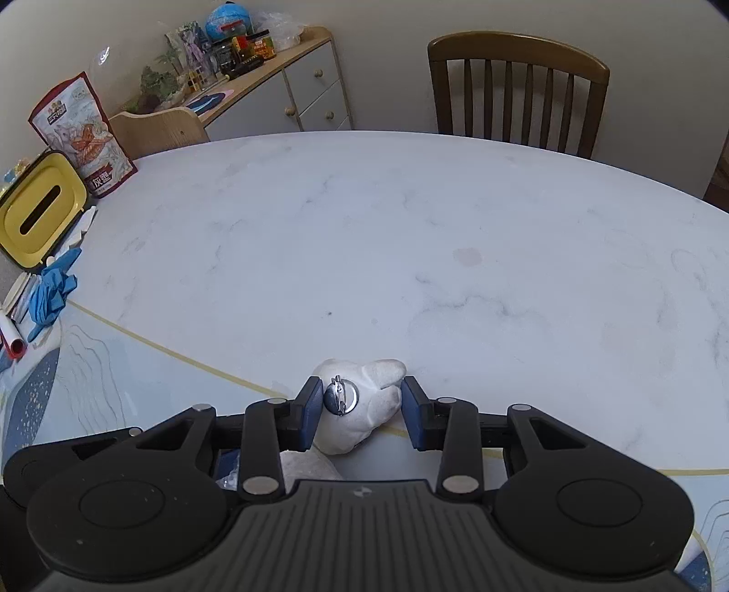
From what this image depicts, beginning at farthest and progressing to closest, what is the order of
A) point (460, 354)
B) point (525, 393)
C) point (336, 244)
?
1. point (336, 244)
2. point (460, 354)
3. point (525, 393)

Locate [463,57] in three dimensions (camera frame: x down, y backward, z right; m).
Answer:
(-0.590, -0.632, 0.244)

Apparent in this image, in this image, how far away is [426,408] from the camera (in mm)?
102

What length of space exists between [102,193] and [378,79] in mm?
806

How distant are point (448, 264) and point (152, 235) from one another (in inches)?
12.81

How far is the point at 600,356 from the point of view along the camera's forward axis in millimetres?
174

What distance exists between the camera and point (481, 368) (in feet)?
0.617

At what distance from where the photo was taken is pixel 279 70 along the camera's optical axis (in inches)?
23.98

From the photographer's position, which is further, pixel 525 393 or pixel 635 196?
pixel 635 196

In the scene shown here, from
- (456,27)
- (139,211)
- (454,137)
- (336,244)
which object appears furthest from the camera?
(456,27)

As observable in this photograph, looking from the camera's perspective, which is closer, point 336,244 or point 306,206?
point 336,244

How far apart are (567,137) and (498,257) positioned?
2.496 ft

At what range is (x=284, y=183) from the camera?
0.334m

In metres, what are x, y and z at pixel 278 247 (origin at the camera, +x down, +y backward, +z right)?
(-0.047, -0.278, -0.070)

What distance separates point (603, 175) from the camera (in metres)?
0.265

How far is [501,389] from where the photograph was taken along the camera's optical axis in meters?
0.178

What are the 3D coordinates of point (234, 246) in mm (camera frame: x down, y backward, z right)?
(-52, -291, -115)

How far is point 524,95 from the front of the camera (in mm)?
691

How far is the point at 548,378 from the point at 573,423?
32 mm

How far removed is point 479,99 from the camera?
0.745 metres

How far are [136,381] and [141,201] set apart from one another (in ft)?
1.003

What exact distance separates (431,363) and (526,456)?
134 millimetres

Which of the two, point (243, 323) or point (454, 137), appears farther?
point (454, 137)
